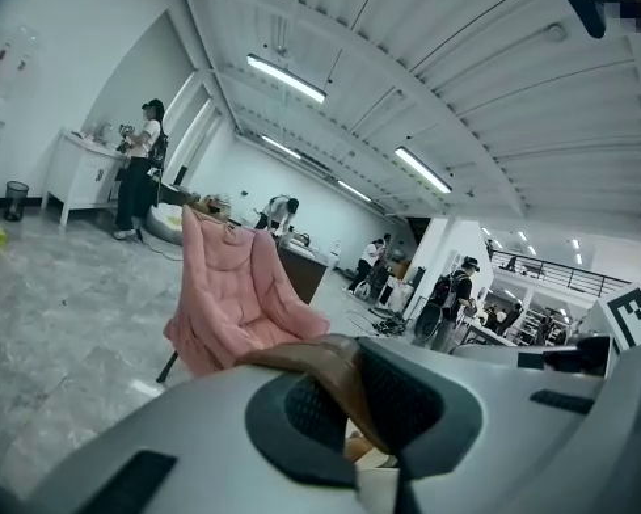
Work out how far the surface at <431, 210> is from the camera's viewpoint. Use m. -> About 4.16 metres
Tell me the distance from the viewpoint to the surface at <231, 327>. Use m. -> About 0.63 metres
Compute the norm of the vector from the surface at <431, 210> to the surface at <396, 91>. Use m. -> About 3.14 metres
Does the surface at <396, 335> or the surface at <388, 101> sit farther from the camera? -> The surface at <396, 335>
